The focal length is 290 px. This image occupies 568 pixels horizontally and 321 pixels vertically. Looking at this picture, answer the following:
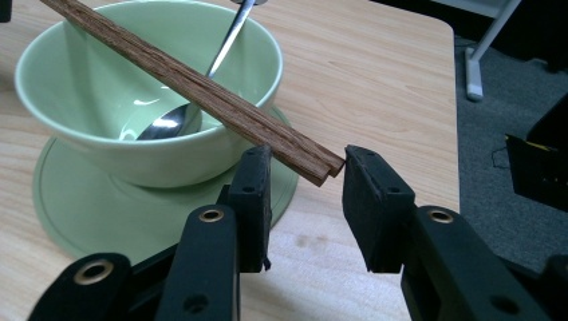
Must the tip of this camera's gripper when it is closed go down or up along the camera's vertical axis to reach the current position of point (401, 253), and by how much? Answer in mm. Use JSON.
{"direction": "down", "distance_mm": 18}

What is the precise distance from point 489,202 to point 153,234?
45.86 inches

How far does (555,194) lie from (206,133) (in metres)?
1.37

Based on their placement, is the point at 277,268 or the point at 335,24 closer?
the point at 277,268

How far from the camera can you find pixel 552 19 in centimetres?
154.6

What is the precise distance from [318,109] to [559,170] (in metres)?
1.29

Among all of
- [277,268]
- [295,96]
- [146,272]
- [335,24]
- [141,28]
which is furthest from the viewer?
[335,24]

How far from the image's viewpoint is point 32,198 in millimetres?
159

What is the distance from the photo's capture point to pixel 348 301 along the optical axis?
0.15m

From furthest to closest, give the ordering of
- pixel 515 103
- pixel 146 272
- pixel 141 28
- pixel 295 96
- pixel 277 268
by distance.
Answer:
pixel 515 103 → pixel 295 96 → pixel 141 28 → pixel 277 268 → pixel 146 272

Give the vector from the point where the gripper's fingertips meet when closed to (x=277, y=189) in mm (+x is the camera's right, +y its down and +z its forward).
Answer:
(-12, 11, 67)

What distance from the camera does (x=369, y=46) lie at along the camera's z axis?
310mm

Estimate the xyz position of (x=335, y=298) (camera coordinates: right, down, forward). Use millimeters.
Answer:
(26, 70, 147)

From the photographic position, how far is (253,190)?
0.07 m

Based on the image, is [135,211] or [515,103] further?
[515,103]

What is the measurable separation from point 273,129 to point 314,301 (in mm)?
94

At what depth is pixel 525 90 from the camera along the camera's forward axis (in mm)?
1484

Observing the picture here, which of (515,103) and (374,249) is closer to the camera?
(374,249)

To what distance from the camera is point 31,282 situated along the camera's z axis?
13.6 centimetres

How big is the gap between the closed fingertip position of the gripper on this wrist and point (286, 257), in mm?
65

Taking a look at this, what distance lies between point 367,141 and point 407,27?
0.21m

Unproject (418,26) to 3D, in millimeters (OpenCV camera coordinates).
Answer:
(166, -165, 355)

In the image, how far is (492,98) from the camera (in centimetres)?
140.5

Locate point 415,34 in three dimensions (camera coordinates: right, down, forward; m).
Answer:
(0.156, -0.148, 0.340)

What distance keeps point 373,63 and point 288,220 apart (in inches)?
7.75

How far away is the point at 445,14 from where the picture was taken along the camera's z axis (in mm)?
1771

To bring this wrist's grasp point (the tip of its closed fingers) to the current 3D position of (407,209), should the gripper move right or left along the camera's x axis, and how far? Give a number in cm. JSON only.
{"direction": "right", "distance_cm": 2.2}
